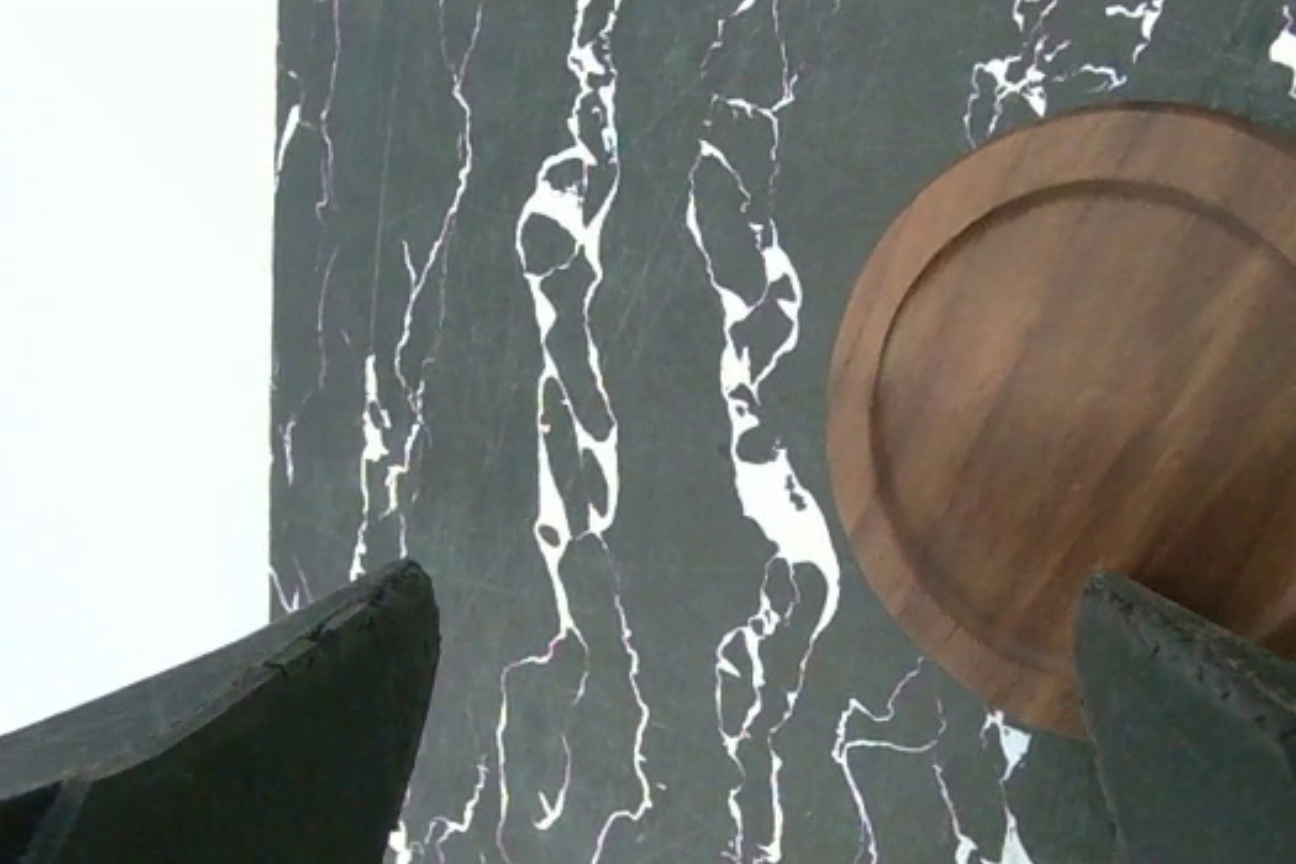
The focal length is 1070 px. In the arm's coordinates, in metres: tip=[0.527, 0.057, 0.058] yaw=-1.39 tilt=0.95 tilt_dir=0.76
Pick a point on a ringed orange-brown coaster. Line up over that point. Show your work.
Ringed orange-brown coaster: at (1154, 401)
Spot straight below the gripper: (864, 554)
Gap right in the picture ≈ 0.044 m
Gap up in the picture ≈ 0.026 m
Picture right, in the arm's axes = (cos(yaw), sin(yaw)) = (cos(-1.39), sin(-1.39)) = (0.180, -0.984)
Picture up, in the arm's axes = (-sin(yaw), cos(yaw)) = (0.984, 0.180)
Move = gap right · picture right + gap up · picture up = 0.044 · (0.180, -0.984) + 0.026 · (0.984, 0.180) = (0.034, -0.039) m
Goal = tip + move = (0.527, 0.057) + (0.034, -0.039) = (0.561, 0.018) m
Distance to move = √(0.034² + (-0.039)²) = 0.052 m
Lined up to begin with (within 0.02 m)? 0.052 ≥ 0.02, so no
